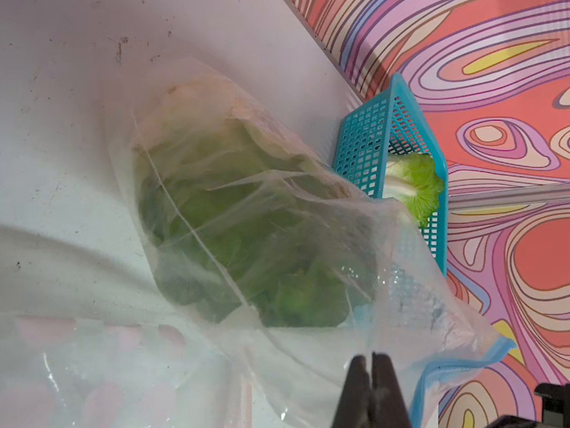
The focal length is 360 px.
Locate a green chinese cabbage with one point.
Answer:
[228,215]

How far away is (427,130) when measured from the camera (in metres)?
0.564

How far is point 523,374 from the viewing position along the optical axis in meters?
0.719

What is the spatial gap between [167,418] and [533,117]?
0.706 meters

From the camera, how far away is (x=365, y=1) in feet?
1.575

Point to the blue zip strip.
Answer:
[456,362]

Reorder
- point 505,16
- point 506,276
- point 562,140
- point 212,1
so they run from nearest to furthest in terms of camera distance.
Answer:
point 212,1 → point 505,16 → point 562,140 → point 506,276

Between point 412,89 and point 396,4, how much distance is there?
0.173 meters

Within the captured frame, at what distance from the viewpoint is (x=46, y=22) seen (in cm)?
27.2

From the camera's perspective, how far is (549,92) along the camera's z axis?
0.538 meters

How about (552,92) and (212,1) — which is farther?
(552,92)

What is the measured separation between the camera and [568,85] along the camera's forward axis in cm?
51.5

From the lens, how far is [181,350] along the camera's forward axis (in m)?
0.334

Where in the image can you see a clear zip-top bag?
(250, 305)

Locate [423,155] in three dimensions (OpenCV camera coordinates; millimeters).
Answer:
(230, -90, 557)

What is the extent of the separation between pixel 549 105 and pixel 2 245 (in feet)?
2.445

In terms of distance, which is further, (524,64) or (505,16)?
(524,64)

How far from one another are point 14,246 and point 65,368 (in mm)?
78

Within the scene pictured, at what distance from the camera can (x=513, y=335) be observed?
2.479 ft

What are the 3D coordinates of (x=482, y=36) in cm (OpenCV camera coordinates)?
(30.1, -25.5, 47.8)
